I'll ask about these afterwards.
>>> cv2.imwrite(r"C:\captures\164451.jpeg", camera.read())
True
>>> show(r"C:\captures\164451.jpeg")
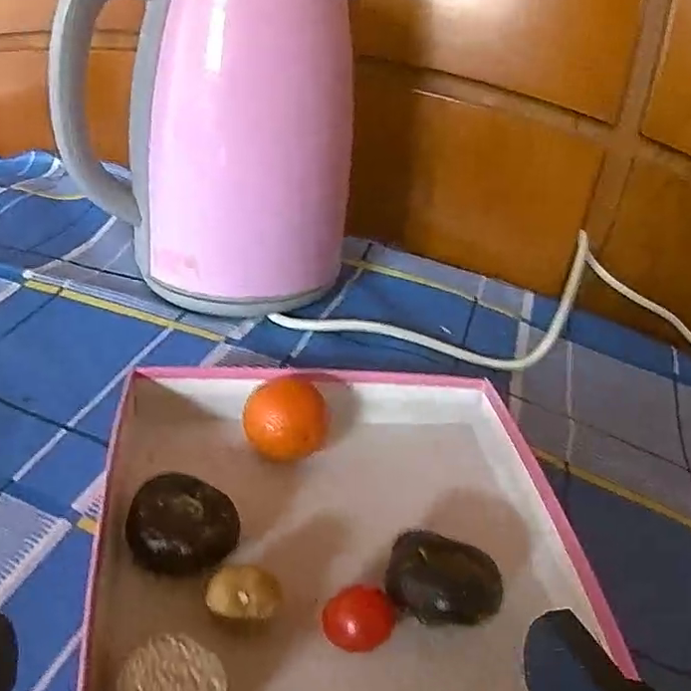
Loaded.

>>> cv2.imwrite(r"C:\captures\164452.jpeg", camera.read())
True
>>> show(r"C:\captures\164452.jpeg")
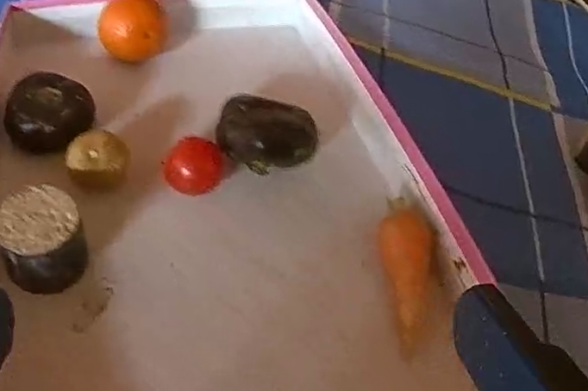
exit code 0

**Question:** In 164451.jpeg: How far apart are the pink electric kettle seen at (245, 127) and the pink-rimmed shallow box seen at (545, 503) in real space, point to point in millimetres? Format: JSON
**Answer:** {"value_mm": 255}

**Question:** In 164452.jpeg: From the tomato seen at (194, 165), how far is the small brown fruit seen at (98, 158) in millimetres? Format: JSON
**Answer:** {"value_mm": 40}

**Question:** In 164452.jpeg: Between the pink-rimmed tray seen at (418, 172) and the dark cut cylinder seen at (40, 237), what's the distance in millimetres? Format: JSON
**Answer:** {"value_mm": 157}

